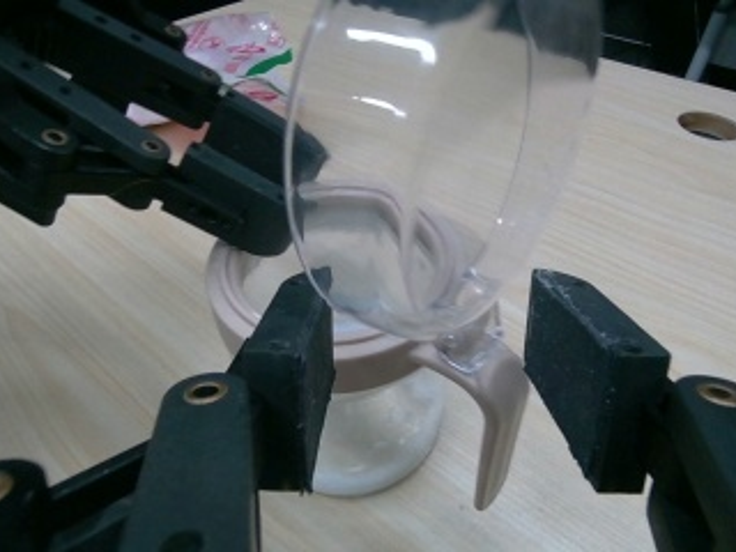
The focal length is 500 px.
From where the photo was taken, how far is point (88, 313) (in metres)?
0.27

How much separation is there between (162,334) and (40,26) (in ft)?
0.47

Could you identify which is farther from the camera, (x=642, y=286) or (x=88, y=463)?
(x=642, y=286)

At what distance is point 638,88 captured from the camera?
17.65 inches

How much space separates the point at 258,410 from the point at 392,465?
145 millimetres

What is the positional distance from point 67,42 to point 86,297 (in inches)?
6.03

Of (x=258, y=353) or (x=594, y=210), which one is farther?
(x=594, y=210)

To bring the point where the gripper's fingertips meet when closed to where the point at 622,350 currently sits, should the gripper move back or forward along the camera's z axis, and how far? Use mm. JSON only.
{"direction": "back", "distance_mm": 40}

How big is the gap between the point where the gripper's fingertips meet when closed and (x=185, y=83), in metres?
0.11

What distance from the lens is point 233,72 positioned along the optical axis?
323mm

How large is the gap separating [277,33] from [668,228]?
299 mm

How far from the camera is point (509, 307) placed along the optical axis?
0.856 feet

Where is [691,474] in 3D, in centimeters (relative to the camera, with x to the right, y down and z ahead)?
(4.0, 2.5, 6.0)

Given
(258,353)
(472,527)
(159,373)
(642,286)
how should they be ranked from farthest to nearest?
(642,286) > (159,373) > (472,527) > (258,353)

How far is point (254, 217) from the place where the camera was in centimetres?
15.0

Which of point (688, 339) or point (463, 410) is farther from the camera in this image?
point (688, 339)

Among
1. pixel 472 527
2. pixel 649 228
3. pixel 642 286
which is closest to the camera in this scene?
pixel 472 527

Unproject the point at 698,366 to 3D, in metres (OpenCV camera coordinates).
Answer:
(0.158, 0.044, 0.232)

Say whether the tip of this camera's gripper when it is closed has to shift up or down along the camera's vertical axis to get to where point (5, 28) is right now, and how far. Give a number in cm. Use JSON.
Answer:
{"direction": "up", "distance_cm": 7.6}

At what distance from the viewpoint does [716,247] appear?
0.29 m

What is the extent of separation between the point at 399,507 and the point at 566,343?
132 millimetres

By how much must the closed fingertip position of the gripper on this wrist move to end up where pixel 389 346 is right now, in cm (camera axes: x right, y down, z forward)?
(-0.8, 1.2, 2.0)

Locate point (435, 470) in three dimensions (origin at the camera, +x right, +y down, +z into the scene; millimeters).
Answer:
(28, 79, 201)

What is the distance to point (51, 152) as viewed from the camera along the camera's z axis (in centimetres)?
12.7

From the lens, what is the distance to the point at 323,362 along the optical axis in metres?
0.09

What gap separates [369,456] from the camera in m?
0.20

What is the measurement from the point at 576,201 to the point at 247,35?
25.8cm
